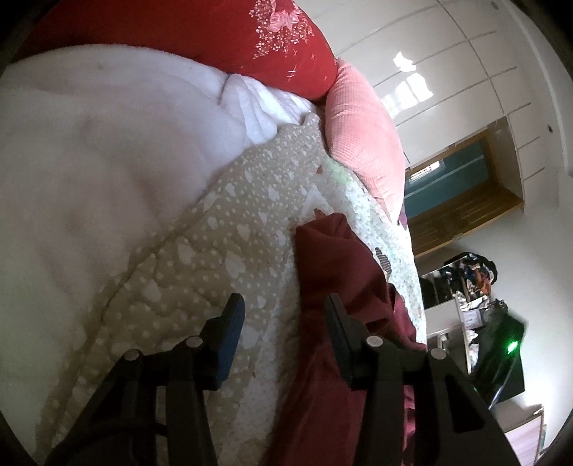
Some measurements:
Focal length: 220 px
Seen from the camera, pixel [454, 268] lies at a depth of 1874 millimetres.
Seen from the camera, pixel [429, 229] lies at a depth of 2559 millimetres.
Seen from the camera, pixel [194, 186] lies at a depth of 137 millimetres.
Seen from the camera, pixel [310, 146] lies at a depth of 366 millimetres.
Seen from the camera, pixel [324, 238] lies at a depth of 201 millimetres.
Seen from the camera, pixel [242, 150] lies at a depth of 194 millimetres.
